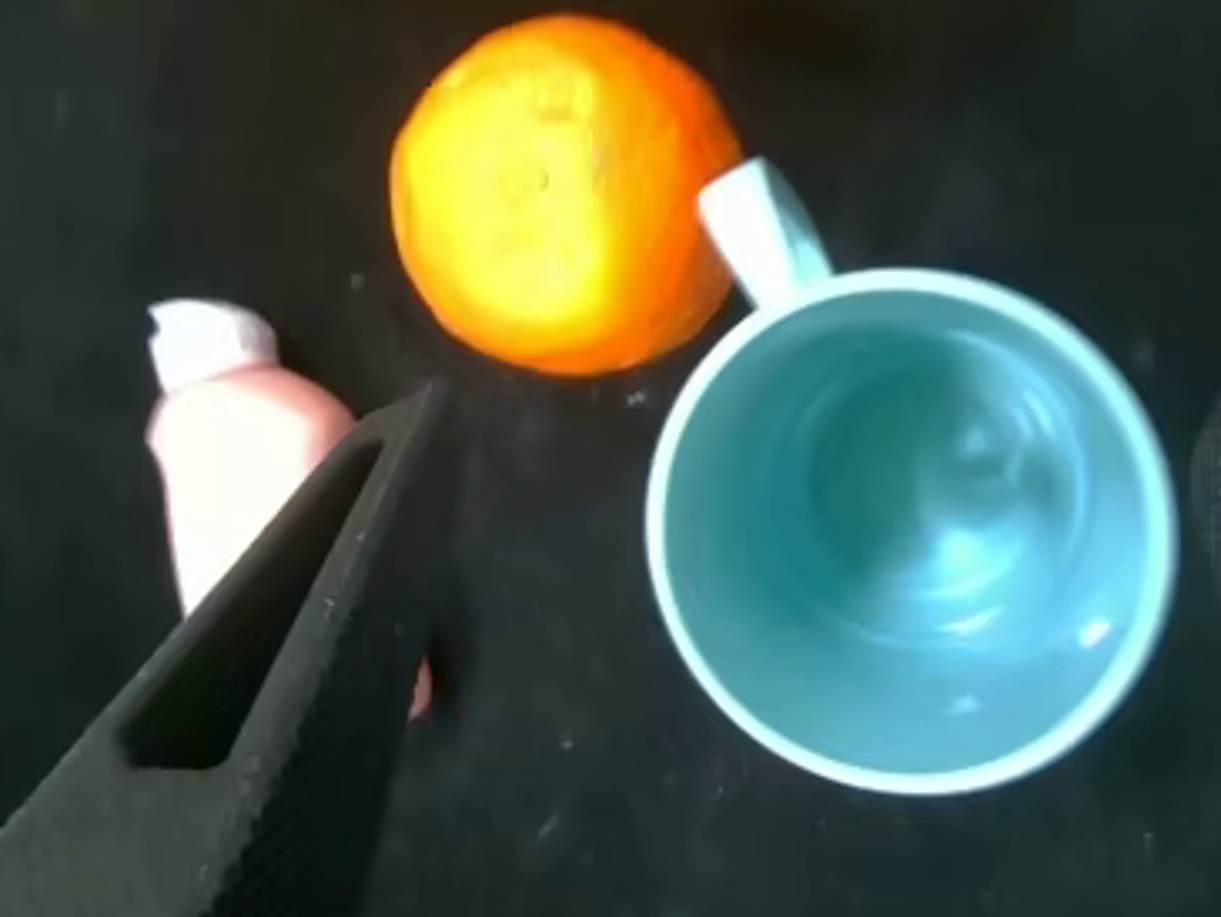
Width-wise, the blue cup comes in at 7.9 cm.
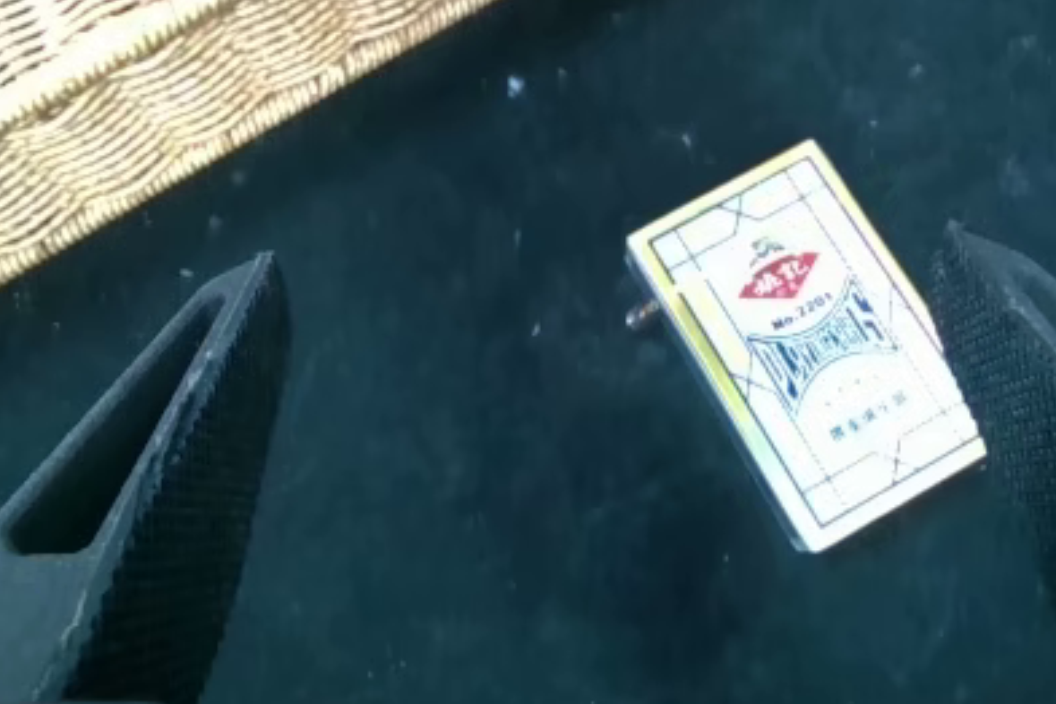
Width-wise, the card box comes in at 6.1 cm.
